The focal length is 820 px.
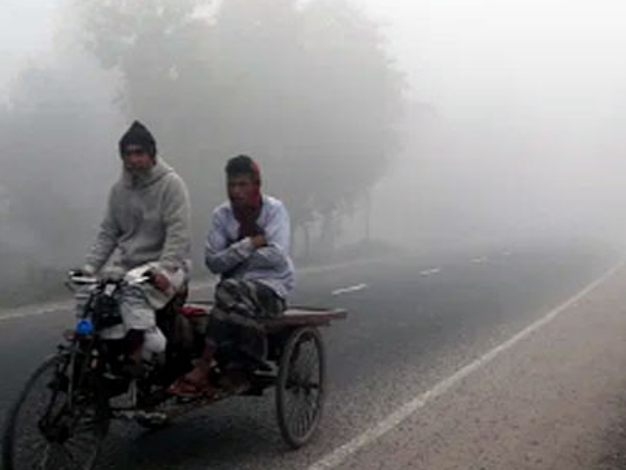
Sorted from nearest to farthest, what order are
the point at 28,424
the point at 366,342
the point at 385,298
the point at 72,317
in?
the point at 28,424
the point at 366,342
the point at 72,317
the point at 385,298

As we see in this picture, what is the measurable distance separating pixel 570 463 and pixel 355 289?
11186 mm

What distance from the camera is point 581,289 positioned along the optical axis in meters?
17.7

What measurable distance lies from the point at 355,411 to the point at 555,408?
1.70 m

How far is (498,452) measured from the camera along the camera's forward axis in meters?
5.67

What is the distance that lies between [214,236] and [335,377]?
2.79m

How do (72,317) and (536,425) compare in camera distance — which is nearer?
(536,425)

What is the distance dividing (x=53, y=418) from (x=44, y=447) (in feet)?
0.53

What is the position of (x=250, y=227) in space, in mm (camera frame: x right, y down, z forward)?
(-435, -53, 5639)

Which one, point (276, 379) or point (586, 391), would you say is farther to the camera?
point (586, 391)

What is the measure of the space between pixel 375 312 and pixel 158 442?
7478mm

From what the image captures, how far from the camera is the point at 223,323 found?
5.19 metres

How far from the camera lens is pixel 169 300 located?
16.2 feet

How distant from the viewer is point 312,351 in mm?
6195

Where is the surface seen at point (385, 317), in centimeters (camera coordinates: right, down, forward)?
(106, 122, 1229)

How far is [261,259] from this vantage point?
5.58 meters

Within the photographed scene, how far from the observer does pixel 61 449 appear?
4.32m

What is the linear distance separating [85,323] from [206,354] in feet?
3.48

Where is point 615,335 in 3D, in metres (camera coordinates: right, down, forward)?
(4.02, 1.35, 11.34)

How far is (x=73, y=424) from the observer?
4.39 m

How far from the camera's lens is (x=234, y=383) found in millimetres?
5375

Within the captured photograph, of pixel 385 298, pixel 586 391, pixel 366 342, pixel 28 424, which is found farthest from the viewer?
pixel 385 298

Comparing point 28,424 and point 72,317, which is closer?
point 28,424
